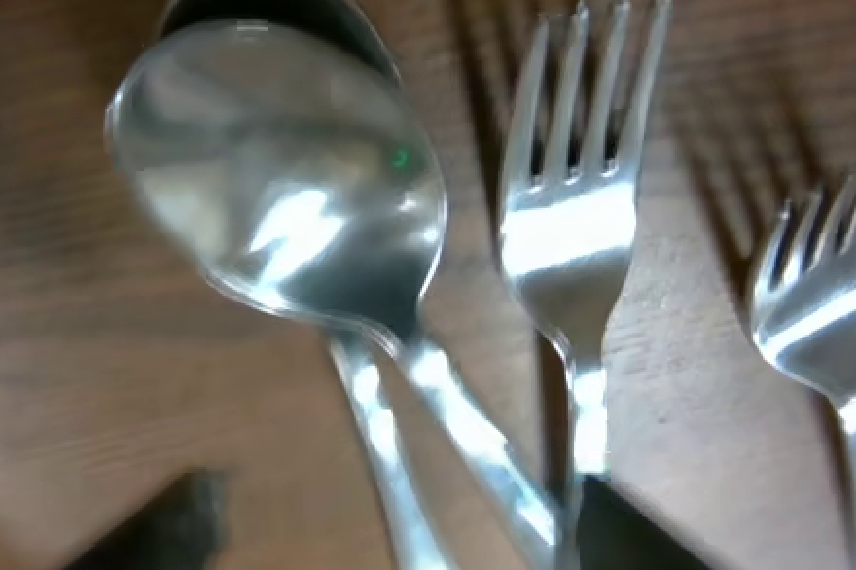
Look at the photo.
Which side of the frame should the arm head for if it wants to touch the big spoon near (286, 178): right or left?
a: right
b: left
b
Would moving the gripper rightward in the image take it from the fork near (578, 214) toward the big spoon near (286, 178)?
a: yes
b: no
b
